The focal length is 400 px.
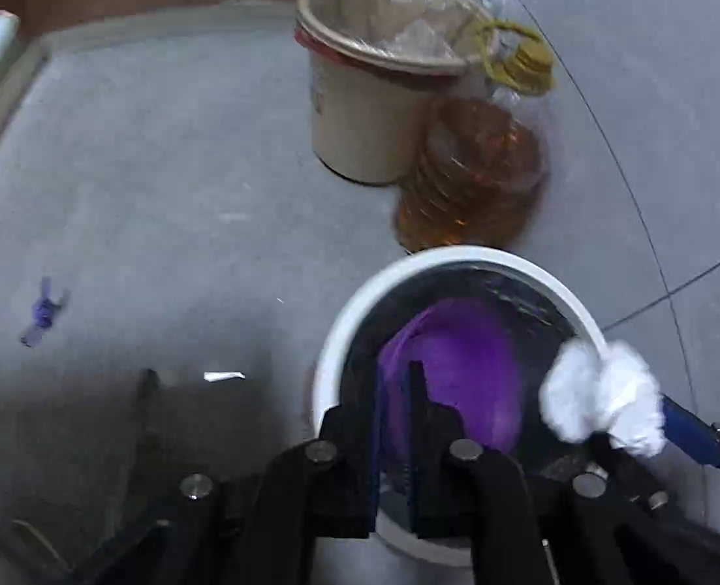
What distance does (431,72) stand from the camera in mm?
387

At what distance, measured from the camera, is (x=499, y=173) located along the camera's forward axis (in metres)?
0.415

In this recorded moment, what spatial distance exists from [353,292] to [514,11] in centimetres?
50.4

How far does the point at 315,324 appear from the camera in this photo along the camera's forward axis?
21.47 inches

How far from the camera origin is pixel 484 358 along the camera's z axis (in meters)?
0.141

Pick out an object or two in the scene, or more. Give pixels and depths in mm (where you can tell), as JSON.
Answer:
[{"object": "small purple scrap", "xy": [43, 314]}, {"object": "purple cup lid", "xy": [463, 363], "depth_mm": 139}, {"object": "beige lined bucket", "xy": [371, 89], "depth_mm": 432}, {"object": "white trash bin", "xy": [332, 343]}]

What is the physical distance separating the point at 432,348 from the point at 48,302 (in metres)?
0.628

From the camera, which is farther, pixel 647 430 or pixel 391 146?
pixel 391 146

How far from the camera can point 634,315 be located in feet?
1.072

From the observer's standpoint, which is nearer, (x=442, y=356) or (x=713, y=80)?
(x=442, y=356)

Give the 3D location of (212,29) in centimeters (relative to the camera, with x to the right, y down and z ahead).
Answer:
(-35.6, -59.6, 73.8)

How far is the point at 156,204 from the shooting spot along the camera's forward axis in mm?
579

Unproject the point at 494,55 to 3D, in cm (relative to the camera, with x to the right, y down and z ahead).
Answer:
(13.2, -23.7, 33.5)

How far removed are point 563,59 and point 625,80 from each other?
4.78 inches

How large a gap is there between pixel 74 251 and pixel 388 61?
1.808ft

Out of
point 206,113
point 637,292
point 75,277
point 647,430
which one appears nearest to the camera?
point 647,430

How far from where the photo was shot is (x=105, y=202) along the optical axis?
568 mm

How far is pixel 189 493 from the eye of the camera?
0.068 meters
